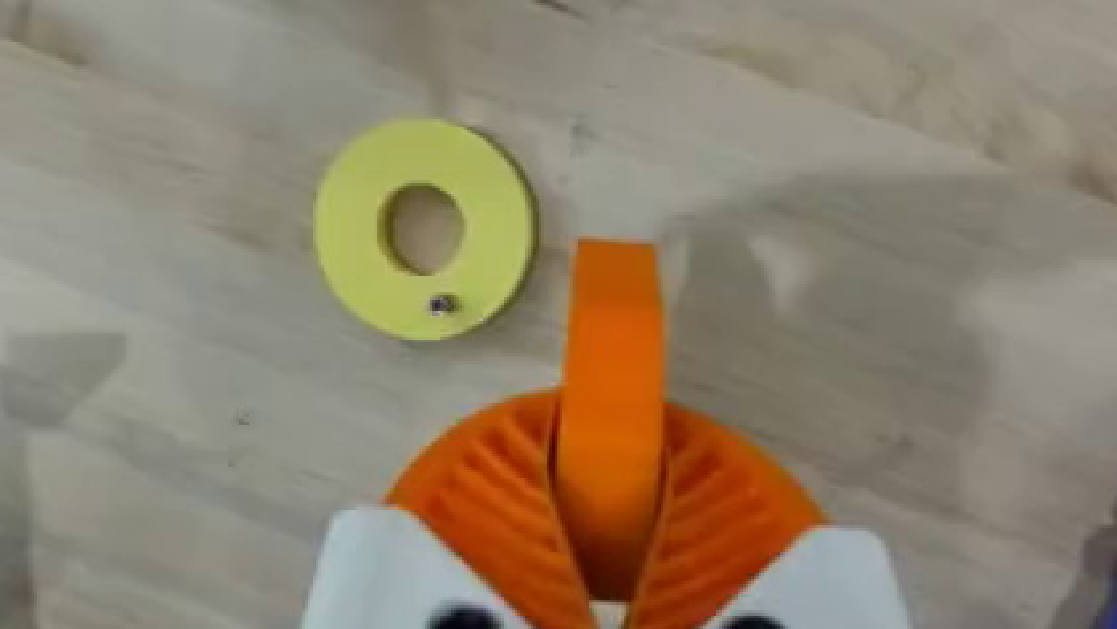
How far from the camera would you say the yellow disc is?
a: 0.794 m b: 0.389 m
b
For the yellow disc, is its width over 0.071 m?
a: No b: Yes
b
